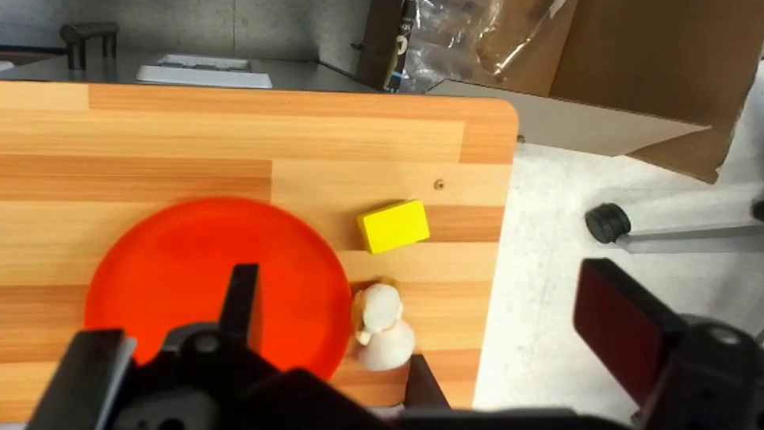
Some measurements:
The length of the yellow block is what, in cm? Reply in plain English. Estimated 4.8 centimetres.
Determine whether the yellow block is narrower than 2 centimetres. Return a boolean. False
